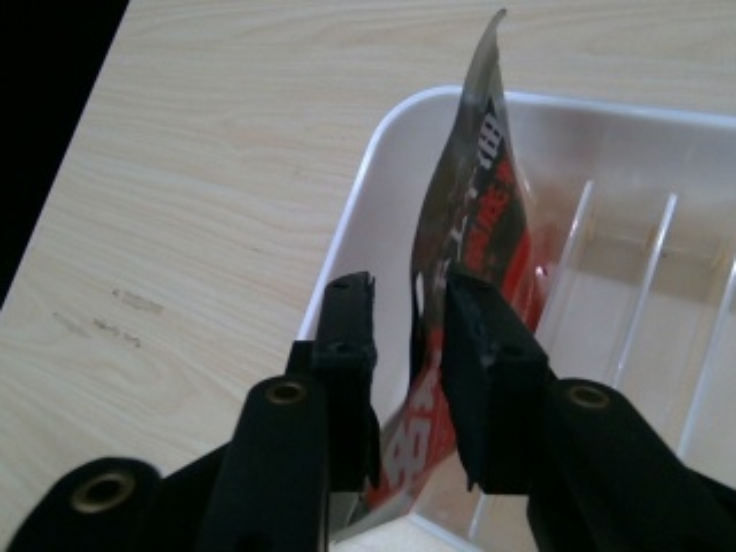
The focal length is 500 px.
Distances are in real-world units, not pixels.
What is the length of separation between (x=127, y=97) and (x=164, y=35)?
56 mm

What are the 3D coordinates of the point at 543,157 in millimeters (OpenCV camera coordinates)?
(61, -41, 175)

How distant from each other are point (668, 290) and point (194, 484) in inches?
7.95

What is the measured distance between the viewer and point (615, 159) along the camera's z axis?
15.9cm

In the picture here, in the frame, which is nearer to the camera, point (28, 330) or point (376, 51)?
point (376, 51)

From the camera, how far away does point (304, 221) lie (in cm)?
28.6

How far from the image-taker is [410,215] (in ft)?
0.64

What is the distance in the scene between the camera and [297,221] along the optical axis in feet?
0.94

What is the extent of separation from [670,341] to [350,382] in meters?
0.17

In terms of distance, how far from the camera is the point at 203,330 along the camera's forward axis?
29.9 cm

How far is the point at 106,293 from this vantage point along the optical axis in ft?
1.11

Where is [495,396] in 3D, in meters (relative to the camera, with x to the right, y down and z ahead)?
(0.018, 0.017, 0.071)

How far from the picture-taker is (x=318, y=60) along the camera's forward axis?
1.016 ft

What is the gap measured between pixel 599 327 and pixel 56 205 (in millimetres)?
392

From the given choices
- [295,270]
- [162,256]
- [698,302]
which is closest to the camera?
[698,302]

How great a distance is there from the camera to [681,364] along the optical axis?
0.20 metres

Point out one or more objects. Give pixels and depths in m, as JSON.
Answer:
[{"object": "white plastic bin", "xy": [675, 127], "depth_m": 0.137}]

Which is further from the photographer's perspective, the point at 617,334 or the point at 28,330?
the point at 28,330
